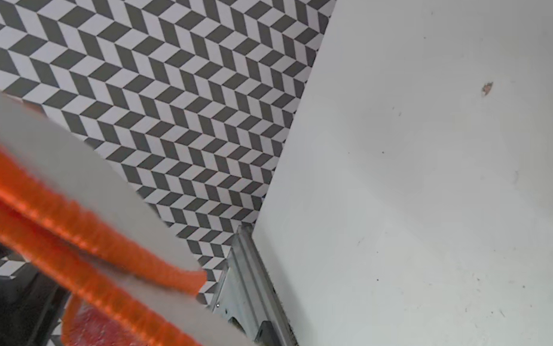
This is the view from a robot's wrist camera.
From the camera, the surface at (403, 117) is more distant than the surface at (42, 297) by 7.2 in.
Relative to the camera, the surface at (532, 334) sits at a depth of 8.6 in.
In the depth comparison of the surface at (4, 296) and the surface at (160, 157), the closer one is the surface at (4, 296).
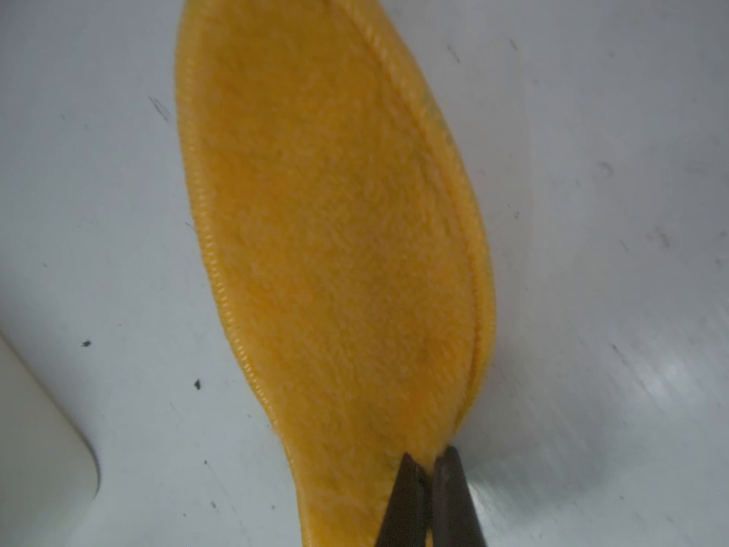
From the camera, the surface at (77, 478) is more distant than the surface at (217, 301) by 1.5 in.
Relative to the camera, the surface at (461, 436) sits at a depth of 3.5 in.
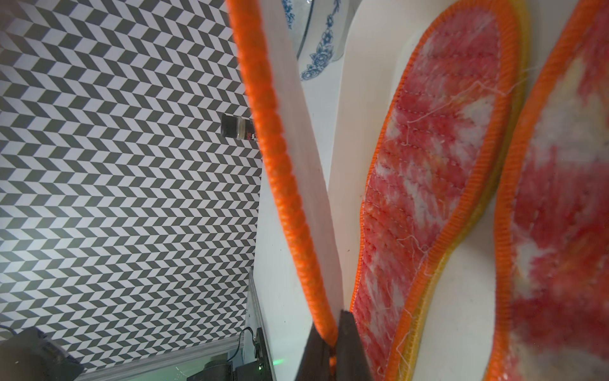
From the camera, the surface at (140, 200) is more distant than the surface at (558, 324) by 17.6 in.
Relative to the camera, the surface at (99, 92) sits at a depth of 16.8 in.
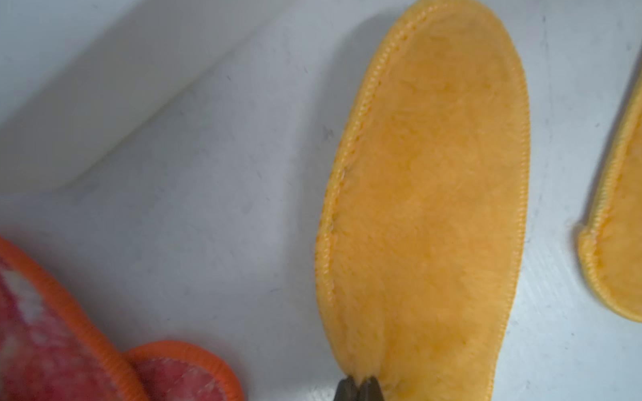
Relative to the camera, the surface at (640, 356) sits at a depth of 4.1 in.
